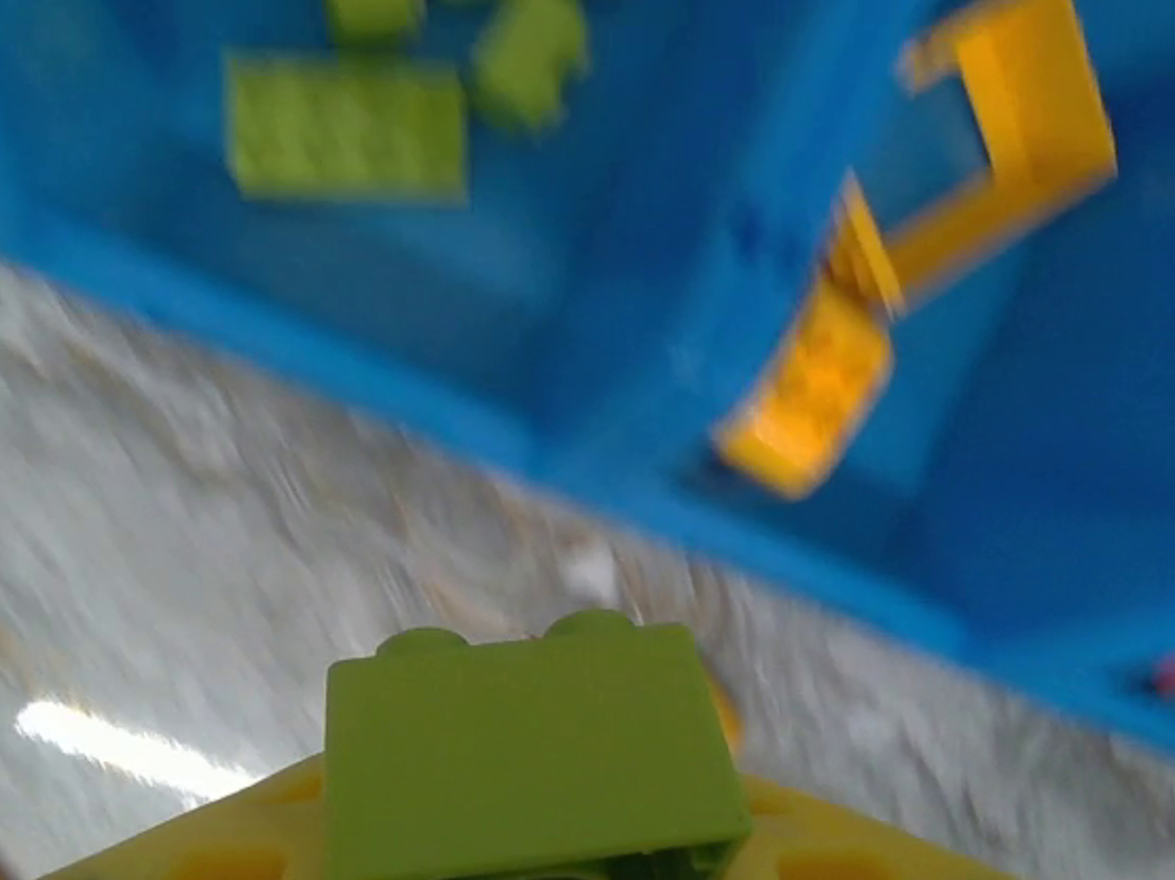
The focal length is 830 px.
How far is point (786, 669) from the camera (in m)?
0.31
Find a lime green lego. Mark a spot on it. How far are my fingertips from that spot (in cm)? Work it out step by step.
Where the fingertips would meet: at (530, 812), depth ≈ 9.3 cm
Lime green lego: at (538, 815), depth ≈ 6.1 cm
Ahead = object depth - fingertip depth = 6.1 - 9.3 = -3.2 cm
Right of the fingertips ≈ 0.0 cm
Down from the fingertips ≈ -1.2 cm
Total distance = √(ahead² + right² + down²) = √((-3.2)² + 0.0² + (-1.2)²) = 3.4 cm
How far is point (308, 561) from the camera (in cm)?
26.6
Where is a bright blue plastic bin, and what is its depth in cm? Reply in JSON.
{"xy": [562, 328], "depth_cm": 26.0}
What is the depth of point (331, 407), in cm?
26.1
